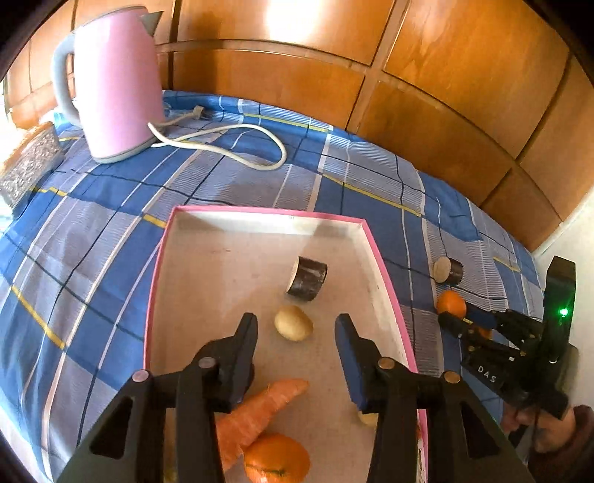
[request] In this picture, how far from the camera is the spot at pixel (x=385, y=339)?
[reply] The camera is 181mm from the spot at pixel (x=385, y=339).
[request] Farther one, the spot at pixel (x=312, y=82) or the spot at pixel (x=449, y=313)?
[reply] The spot at pixel (x=312, y=82) sits farther back.
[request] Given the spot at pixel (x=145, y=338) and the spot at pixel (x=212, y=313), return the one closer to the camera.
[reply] Closer: the spot at pixel (x=145, y=338)
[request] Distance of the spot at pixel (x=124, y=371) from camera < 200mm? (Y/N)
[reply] Y
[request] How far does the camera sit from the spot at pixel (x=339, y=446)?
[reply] Looks like 125mm.
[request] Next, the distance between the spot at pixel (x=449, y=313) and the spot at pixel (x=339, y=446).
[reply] It comes to 169mm.
